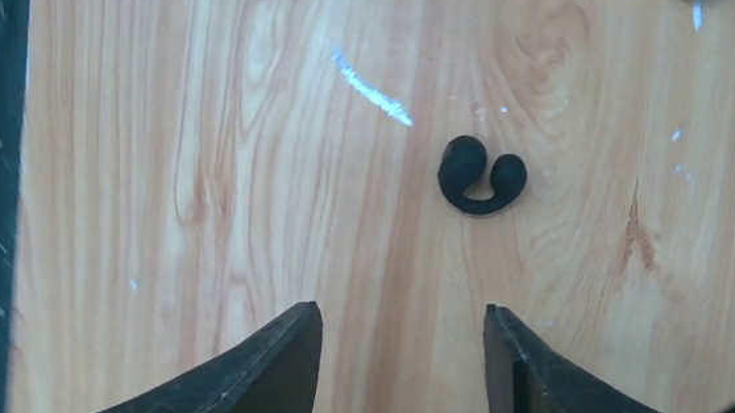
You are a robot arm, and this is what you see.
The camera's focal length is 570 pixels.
On which side, left or right, of the fingers is the black earbud at (461, 169)? right
how far forward must the claw go to be level with the black earbud at (461, 169)
Answer in centimeters. 5 centimetres
